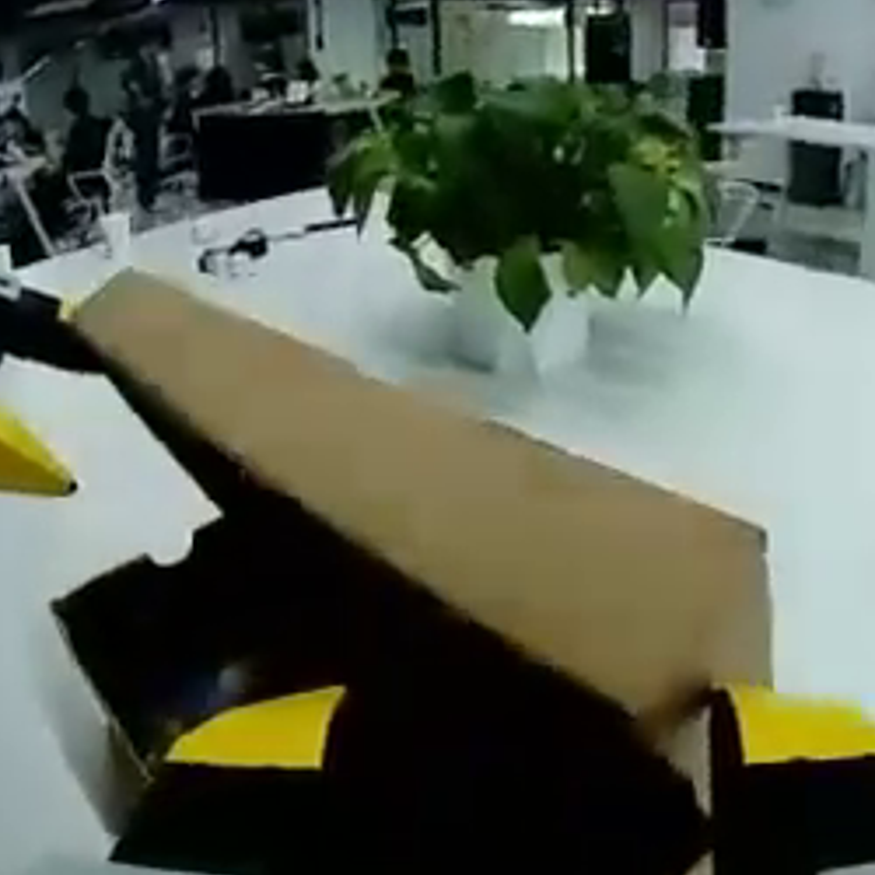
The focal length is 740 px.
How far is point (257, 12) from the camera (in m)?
5.769
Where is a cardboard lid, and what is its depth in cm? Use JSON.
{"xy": [631, 586], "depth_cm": 12.0}
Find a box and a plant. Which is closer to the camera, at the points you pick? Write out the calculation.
Box: at (505, 551), depth ≈ 13.1 cm
Plant: at (537, 173), depth ≈ 60.9 cm
Compare the depths: 13.1 < 60.9
Closer: box
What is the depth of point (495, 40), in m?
6.059
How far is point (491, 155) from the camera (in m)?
0.588
